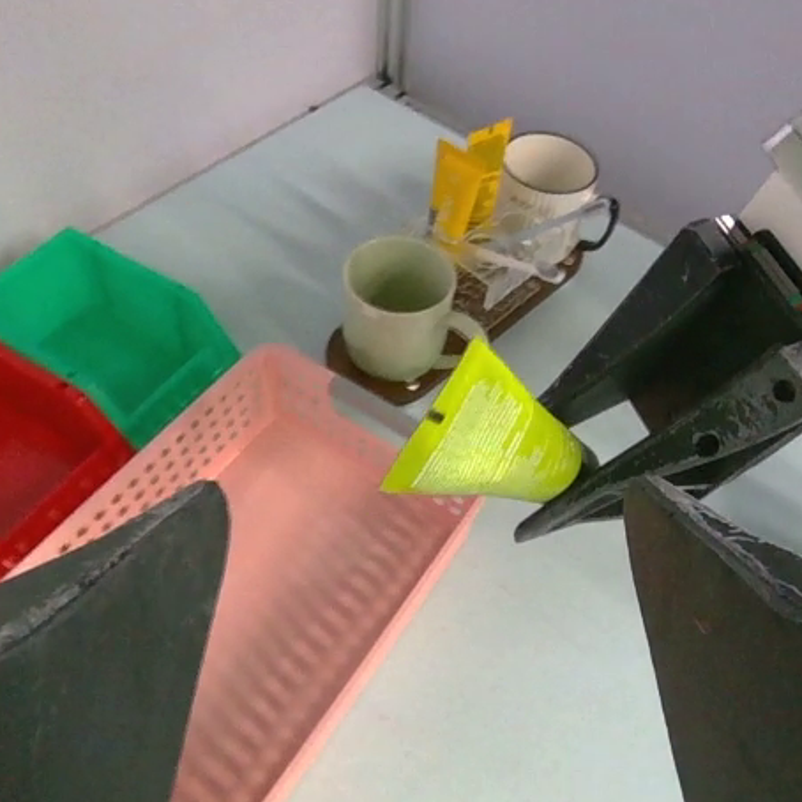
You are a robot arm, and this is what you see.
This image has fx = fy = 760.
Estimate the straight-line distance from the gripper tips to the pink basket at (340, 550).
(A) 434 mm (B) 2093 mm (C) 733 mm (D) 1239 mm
A
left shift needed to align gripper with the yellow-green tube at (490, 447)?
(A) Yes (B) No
B
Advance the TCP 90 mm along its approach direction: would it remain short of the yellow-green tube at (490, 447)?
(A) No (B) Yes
A
